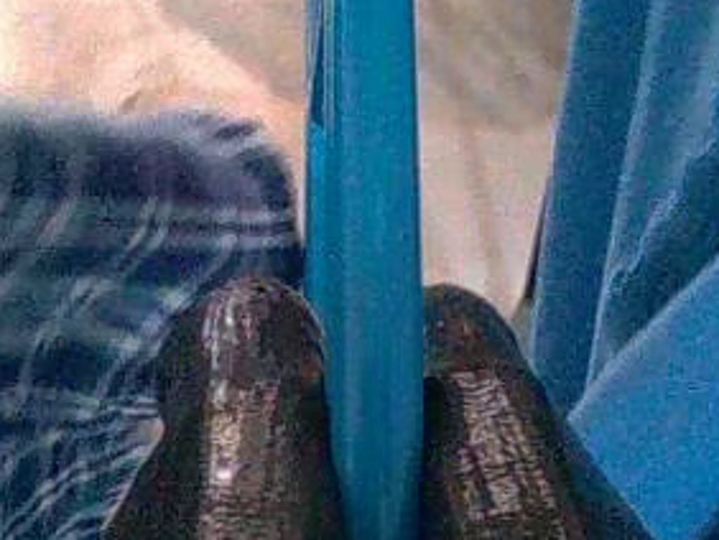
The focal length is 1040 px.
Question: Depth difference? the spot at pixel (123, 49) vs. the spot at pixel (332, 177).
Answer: 909 mm

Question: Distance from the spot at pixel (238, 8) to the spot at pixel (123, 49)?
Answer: 127 mm

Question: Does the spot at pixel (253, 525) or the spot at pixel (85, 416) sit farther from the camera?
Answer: The spot at pixel (85, 416)

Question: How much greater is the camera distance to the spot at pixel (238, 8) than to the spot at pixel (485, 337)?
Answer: 959 mm

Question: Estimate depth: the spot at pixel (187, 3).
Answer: 1035 mm

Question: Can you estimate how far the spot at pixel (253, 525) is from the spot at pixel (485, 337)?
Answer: 27 mm

